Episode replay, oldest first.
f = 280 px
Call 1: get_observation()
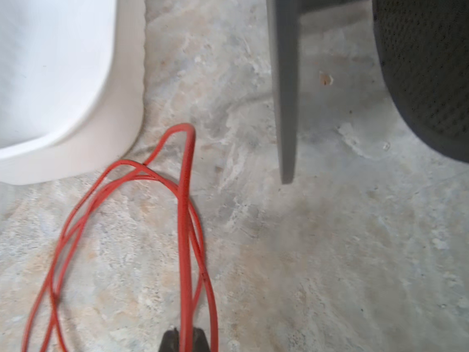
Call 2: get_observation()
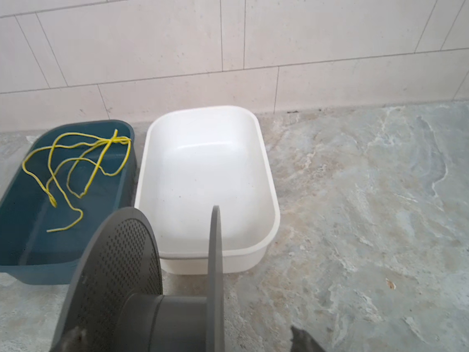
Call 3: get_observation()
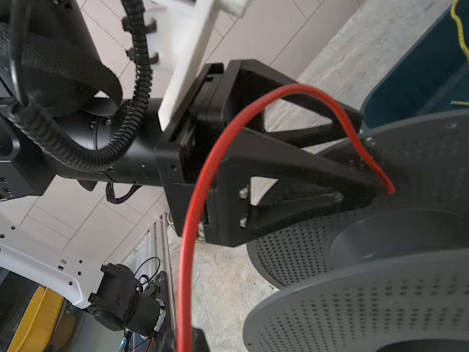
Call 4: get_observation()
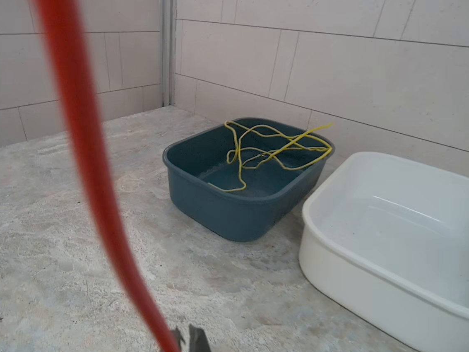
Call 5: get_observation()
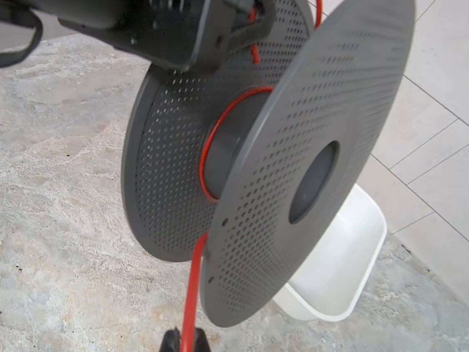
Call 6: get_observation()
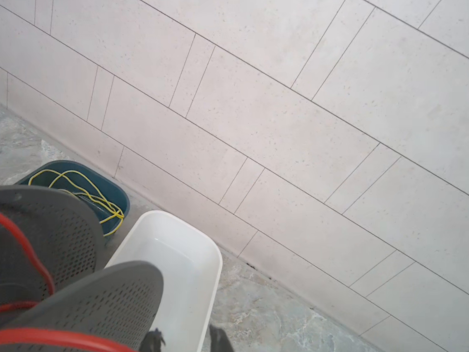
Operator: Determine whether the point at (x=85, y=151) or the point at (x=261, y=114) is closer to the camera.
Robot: The point at (x=261, y=114).
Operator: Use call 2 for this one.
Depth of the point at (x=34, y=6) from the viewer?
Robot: 403 millimeters.
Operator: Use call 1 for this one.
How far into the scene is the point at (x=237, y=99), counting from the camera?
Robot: 200 millimeters.
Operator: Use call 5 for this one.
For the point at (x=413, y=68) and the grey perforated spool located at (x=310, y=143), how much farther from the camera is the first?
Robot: 347 millimeters.
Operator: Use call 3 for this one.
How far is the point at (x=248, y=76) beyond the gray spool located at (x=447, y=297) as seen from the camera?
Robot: 58 millimeters.
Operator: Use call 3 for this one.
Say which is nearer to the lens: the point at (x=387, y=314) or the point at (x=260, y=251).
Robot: The point at (x=387, y=314).
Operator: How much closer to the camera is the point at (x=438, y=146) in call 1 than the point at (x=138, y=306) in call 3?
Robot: 300 millimeters.
